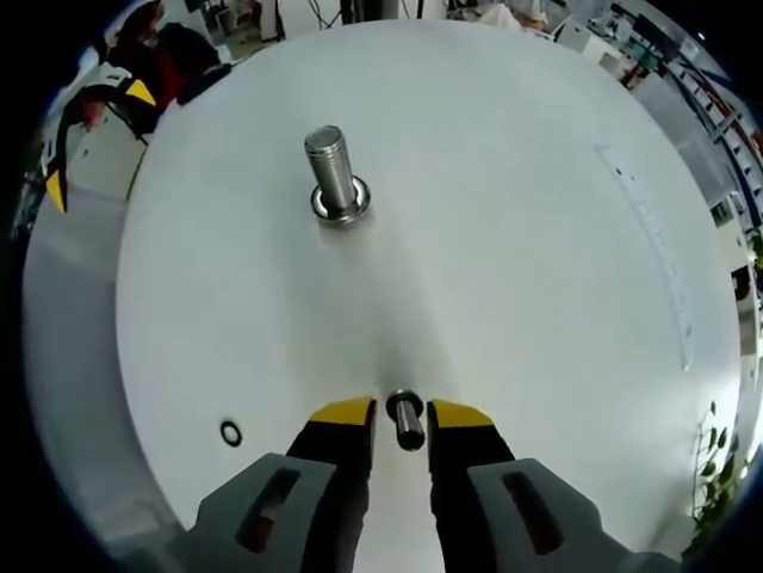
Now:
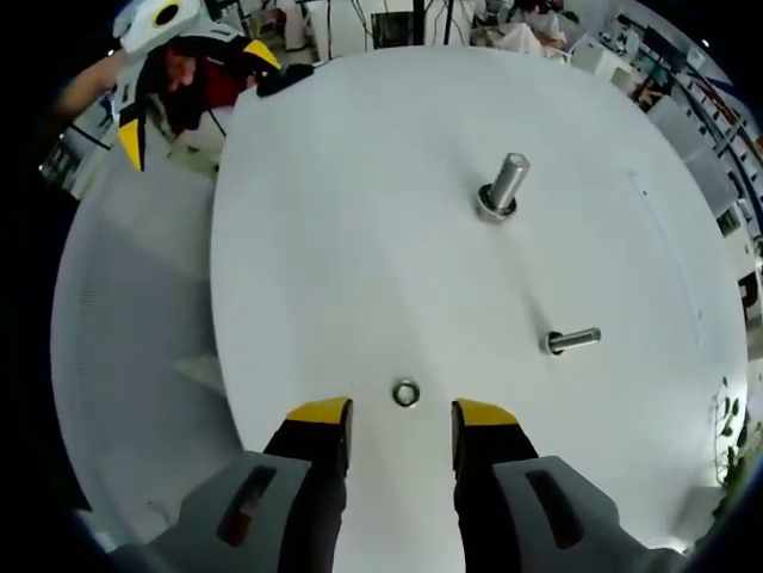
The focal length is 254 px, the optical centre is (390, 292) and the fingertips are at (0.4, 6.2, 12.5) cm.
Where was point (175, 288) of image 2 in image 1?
[98, 308]
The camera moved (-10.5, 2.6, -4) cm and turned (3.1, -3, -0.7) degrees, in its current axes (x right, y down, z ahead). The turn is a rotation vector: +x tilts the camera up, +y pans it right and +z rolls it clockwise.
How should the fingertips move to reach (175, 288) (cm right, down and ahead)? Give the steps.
In image 1: (98, 308)
Lens distortion: too large to triangulate
Depth ≈ 17.7 cm
Right of the camera ≈ -20.4 cm
Down from the camera ≈ -0.4 cm
From the fingertips = (right, down, depth) − fingertips = (-20.4, -0.4, 17.7) − (0.4, 6.2, 12.5) = (-20.8, -6.6, 5.2) cm
Would closing now pinch that exact spot? no
